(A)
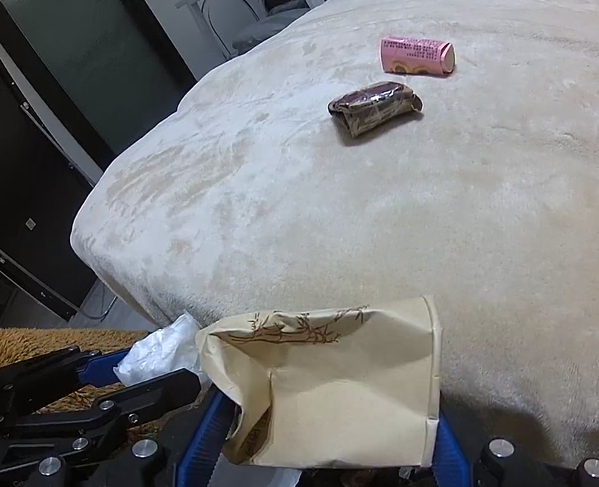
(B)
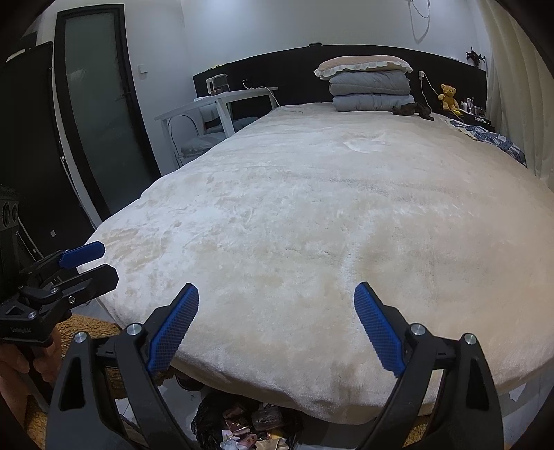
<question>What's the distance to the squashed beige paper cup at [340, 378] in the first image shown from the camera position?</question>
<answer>103 mm</answer>
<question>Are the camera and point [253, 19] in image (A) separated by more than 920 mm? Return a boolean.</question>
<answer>true</answer>
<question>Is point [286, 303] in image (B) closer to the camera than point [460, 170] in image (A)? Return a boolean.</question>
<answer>false</answer>
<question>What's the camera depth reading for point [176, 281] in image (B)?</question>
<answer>251 mm</answer>
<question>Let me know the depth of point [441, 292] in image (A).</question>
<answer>144 mm</answer>
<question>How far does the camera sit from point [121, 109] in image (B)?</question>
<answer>1129 mm</answer>
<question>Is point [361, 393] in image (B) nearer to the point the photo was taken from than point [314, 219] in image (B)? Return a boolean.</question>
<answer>true</answer>
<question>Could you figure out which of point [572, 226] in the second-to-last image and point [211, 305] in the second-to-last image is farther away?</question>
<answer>point [211, 305] in the second-to-last image</answer>
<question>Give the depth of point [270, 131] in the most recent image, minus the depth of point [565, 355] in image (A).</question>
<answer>718 mm</answer>
